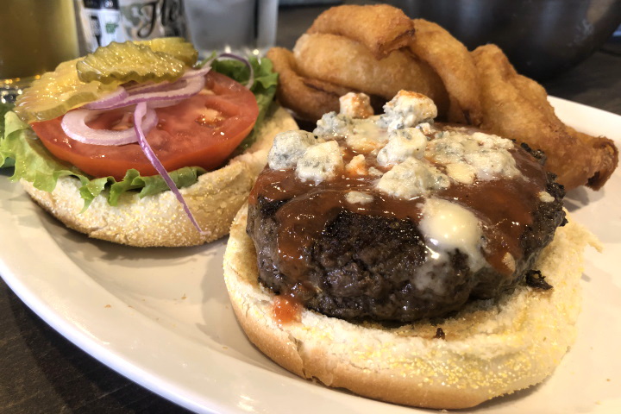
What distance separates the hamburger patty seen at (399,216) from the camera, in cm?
20.9 centimetres
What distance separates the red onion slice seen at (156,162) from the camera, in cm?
26.6 centimetres
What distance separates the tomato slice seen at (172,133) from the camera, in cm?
28.2 centimetres
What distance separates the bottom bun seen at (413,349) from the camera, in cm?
20.5 centimetres
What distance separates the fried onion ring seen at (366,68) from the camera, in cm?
31.7 centimetres
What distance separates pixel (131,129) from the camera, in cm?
27.6 centimetres
